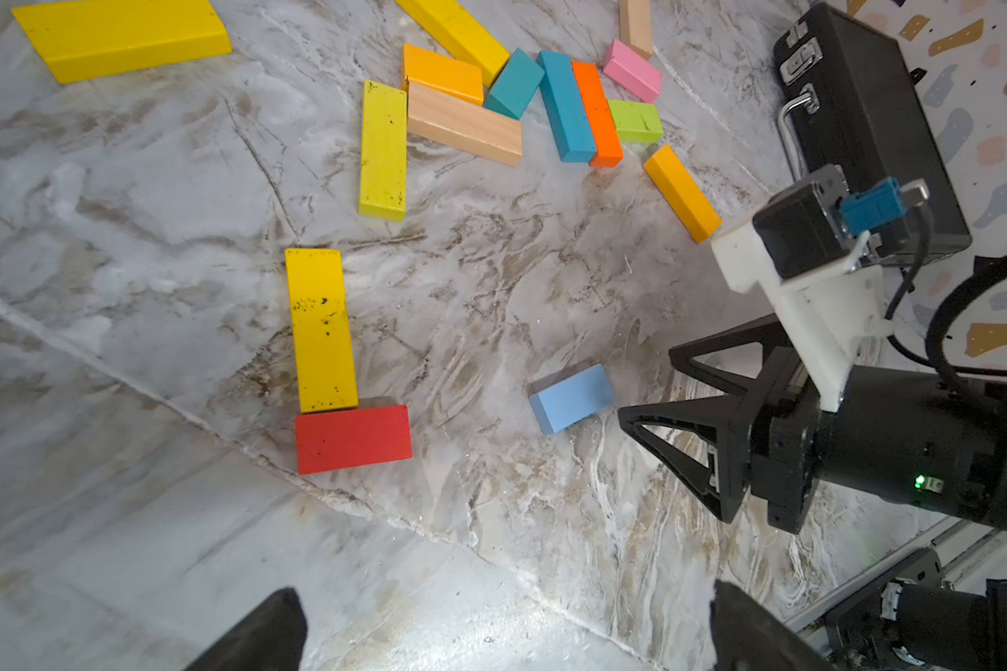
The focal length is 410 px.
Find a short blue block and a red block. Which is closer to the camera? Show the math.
Short blue block: at (580, 396), depth ≈ 29.5 cm
Red block: at (344, 439), depth ≈ 22.5 cm
Depths: 22.5 < 29.5
Answer: red block
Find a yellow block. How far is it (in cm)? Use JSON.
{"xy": [108, 35], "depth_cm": 22.3}
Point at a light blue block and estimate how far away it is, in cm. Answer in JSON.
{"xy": [511, 94], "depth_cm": 33.1}
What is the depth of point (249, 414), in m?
0.223
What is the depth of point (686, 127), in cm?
44.5
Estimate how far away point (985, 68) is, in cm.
52.0
